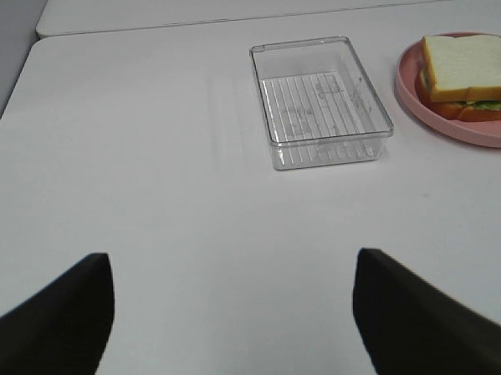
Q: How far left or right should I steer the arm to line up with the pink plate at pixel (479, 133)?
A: Right by 28.0cm
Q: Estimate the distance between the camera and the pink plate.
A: Approximately 46.3cm
